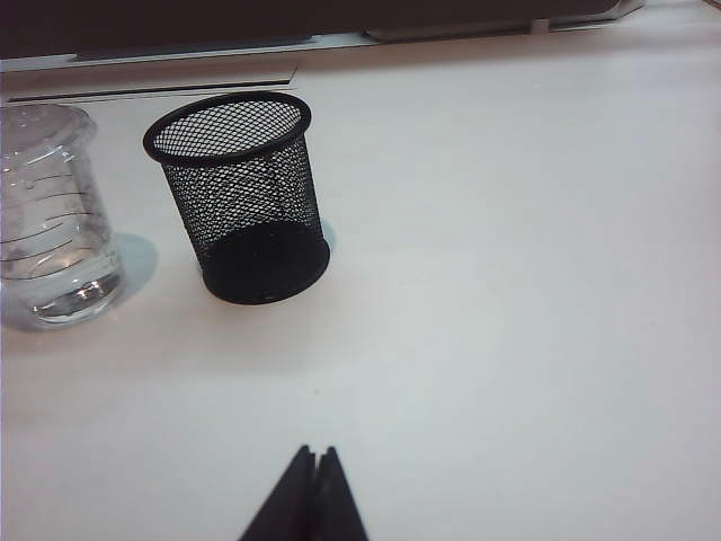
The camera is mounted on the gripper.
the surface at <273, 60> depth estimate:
70.5 centimetres
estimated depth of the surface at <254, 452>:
23.2 centimetres
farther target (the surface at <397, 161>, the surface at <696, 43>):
The surface at <696, 43>
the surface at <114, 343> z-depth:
29.5 centimetres
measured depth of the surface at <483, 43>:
68.4 centimetres
